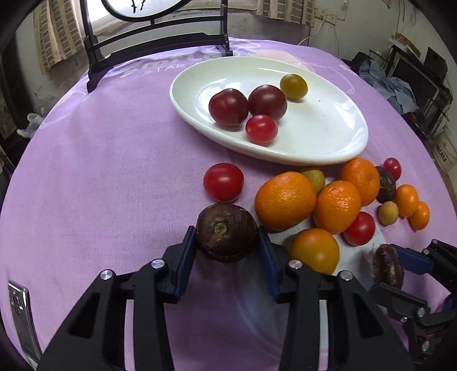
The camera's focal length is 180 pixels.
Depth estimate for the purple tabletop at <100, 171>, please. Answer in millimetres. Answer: 154mm
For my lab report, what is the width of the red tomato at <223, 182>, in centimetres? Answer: 3.0cm
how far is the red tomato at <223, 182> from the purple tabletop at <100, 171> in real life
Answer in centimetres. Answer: 13.7cm
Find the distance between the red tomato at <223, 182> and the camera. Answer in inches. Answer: 4.9in
